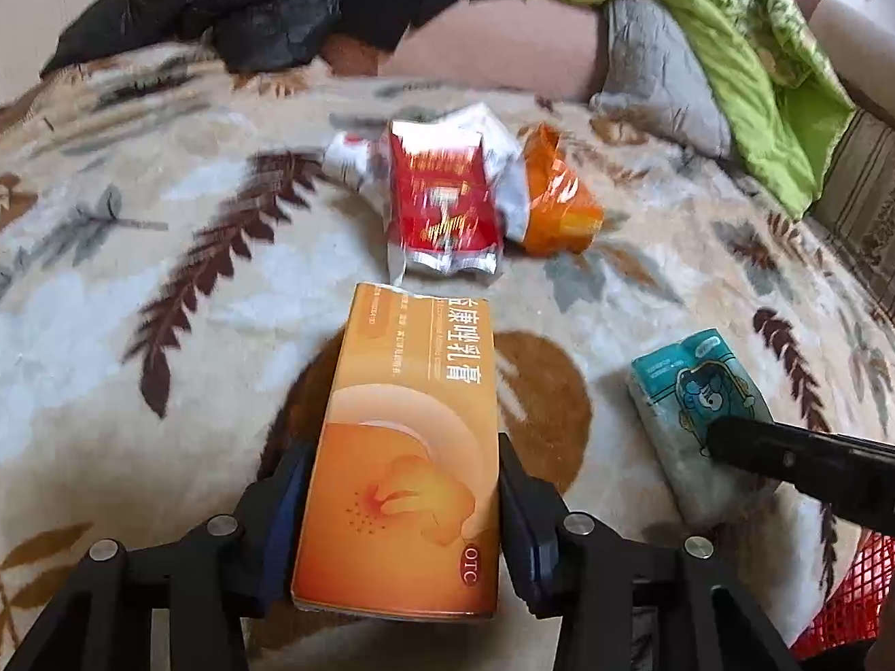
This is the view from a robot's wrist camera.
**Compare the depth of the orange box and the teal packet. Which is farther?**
the teal packet

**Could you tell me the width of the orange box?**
0.045 m

